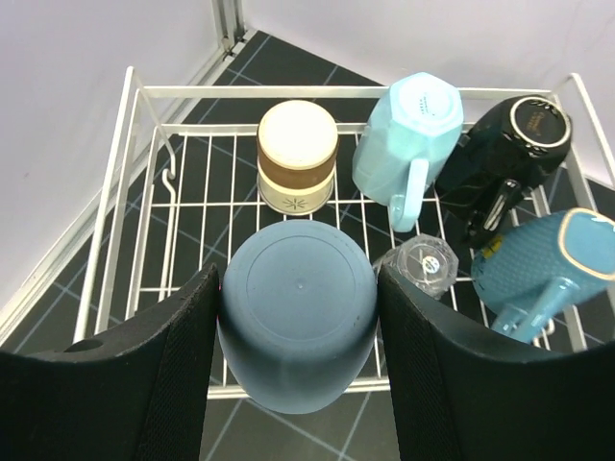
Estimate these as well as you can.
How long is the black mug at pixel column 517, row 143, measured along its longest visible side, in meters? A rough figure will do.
Roughly 0.13 meters at its longest.
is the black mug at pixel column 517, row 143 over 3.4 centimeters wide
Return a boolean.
true
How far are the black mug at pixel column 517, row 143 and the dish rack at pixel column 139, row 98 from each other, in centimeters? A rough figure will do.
I'd say 32 centimeters.
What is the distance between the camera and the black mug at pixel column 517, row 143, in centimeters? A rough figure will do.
I'd say 29 centimeters.
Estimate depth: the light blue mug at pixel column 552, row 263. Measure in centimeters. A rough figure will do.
I'd estimate 27 centimeters.
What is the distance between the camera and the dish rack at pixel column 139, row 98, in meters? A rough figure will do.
0.34 meters from the camera.
